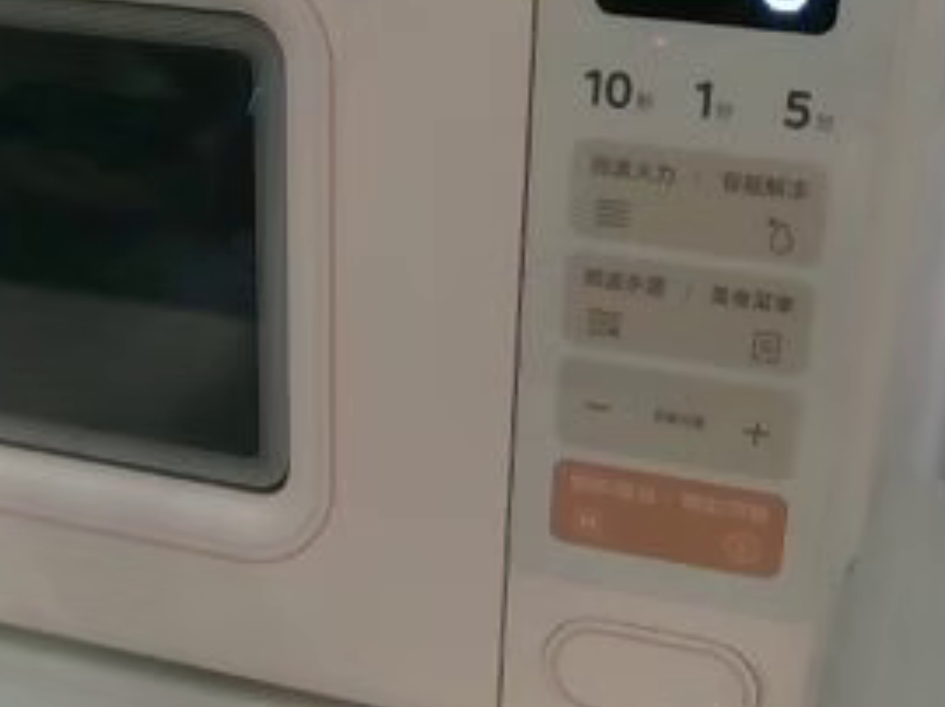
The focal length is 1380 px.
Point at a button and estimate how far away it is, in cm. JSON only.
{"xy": [652, 677], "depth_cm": 36.1}
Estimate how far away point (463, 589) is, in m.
0.367
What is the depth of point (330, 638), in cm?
38.6
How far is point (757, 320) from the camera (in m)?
0.319
